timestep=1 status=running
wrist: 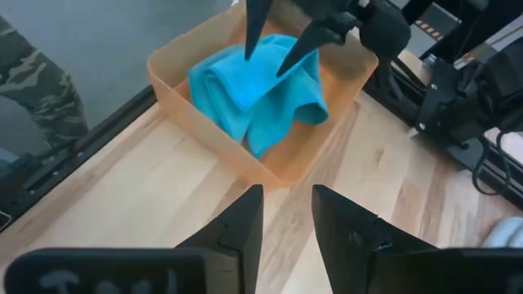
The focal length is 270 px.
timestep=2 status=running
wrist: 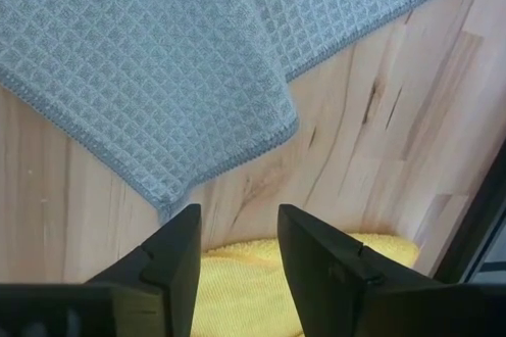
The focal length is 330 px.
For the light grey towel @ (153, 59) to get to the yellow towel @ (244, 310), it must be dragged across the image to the right.
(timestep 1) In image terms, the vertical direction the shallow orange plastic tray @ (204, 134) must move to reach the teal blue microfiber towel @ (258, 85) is up.
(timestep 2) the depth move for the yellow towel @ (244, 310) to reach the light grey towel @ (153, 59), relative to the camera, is closer
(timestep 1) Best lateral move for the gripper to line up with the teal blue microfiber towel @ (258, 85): left.
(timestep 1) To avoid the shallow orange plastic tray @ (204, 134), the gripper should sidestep right.
